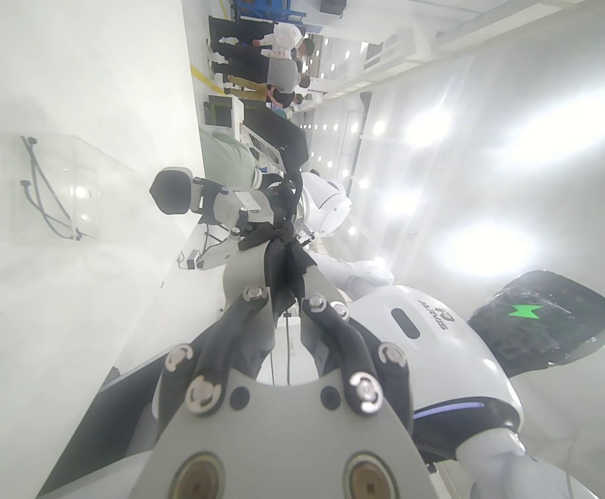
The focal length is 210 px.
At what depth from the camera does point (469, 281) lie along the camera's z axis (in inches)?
142.54

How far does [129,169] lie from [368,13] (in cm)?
575.9

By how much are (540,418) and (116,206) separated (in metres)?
3.771

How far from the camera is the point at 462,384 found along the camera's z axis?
0.332 m

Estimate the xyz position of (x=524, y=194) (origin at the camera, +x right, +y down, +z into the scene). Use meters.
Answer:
(3.376, -0.767, 3.045)

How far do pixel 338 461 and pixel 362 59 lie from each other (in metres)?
6.973

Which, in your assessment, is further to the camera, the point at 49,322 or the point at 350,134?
the point at 350,134

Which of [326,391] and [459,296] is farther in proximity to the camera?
[459,296]

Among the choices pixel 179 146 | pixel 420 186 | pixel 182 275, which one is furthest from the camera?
pixel 420 186

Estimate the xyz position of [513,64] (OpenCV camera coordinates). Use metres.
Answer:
(3.302, -2.729, 3.134)

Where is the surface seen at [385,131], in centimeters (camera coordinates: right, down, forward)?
(223.4, -275.6, 499.2)

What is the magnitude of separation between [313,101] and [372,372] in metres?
7.510

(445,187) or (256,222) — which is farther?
(445,187)

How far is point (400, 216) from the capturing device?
4.655m

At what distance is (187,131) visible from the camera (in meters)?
0.568

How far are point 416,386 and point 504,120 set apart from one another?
472.4cm

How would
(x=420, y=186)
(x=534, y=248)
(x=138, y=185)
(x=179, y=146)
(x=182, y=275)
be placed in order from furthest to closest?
1. (x=420, y=186)
2. (x=534, y=248)
3. (x=182, y=275)
4. (x=179, y=146)
5. (x=138, y=185)

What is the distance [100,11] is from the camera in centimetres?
26.6

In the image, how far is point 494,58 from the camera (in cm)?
332.3

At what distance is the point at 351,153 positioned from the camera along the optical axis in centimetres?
596.3

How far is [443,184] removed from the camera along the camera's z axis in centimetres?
393.8

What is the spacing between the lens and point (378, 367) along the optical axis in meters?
0.067

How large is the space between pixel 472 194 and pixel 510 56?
79.64 inches
